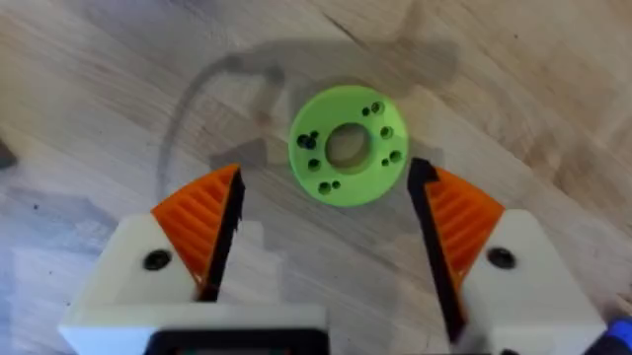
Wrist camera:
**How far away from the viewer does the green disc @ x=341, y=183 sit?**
The depth is 26.6 centimeters.

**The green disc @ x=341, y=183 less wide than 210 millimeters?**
Yes

